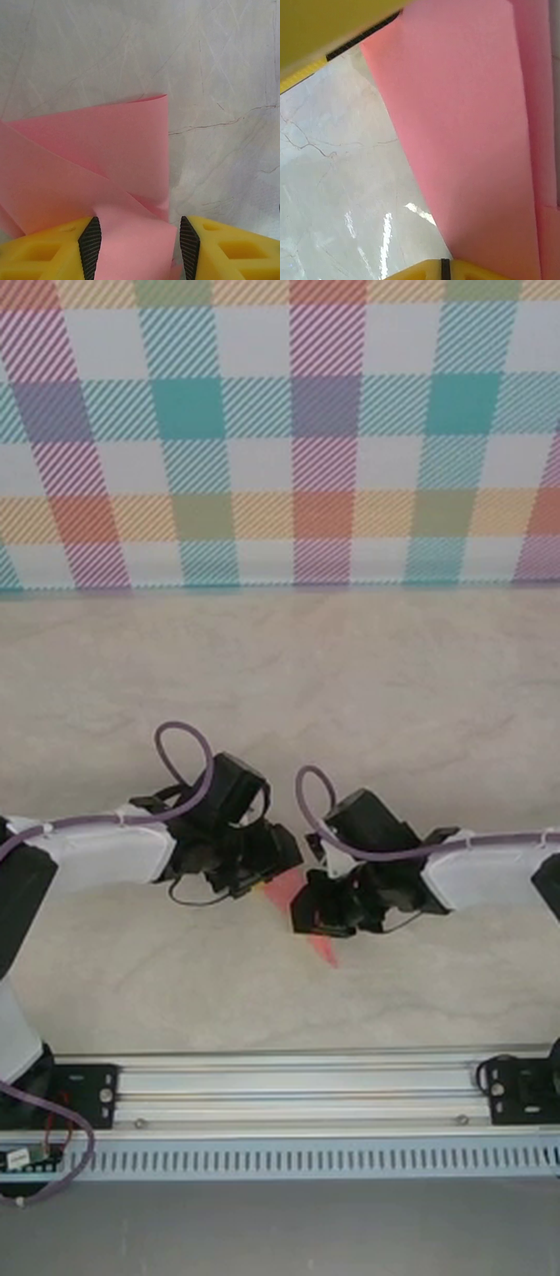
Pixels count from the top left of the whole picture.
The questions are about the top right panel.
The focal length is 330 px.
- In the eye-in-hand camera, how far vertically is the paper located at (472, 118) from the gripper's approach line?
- 1.9 in up
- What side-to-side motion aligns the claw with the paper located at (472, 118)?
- 0.2 in right
